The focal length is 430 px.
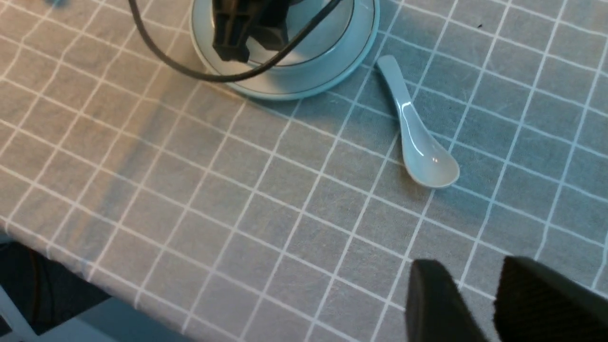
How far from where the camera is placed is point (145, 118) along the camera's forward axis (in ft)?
1.347

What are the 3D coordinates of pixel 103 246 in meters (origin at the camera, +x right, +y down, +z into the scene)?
(-0.182, 0.059, 0.377)

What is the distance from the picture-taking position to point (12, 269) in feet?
3.418

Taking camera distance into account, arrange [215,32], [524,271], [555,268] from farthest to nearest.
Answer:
[555,268]
[215,32]
[524,271]

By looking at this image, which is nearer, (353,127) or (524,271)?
(524,271)

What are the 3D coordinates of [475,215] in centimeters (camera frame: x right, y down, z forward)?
(13.9, 3.1, 36.8)

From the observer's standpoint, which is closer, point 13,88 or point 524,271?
point 524,271

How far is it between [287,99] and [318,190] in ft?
0.285

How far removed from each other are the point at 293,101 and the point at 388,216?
14.0 centimetres

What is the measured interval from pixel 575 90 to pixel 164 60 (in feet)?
1.282

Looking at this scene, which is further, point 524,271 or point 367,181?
point 367,181

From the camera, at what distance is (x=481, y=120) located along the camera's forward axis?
393 mm

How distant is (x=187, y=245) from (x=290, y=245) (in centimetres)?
9.0

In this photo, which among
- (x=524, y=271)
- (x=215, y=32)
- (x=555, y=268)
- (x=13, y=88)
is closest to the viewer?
(x=524, y=271)

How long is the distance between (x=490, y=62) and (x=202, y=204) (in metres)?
0.299

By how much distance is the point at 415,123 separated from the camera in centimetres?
37.9

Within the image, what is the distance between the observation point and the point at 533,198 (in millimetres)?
370

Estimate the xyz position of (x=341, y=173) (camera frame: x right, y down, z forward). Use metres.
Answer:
(0.026, -0.005, 0.385)

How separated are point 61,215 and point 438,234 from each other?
33.2 centimetres

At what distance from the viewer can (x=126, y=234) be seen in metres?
0.379

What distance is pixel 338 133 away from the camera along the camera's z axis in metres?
0.396

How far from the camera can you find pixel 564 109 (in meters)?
0.393

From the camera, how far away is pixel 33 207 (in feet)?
1.284
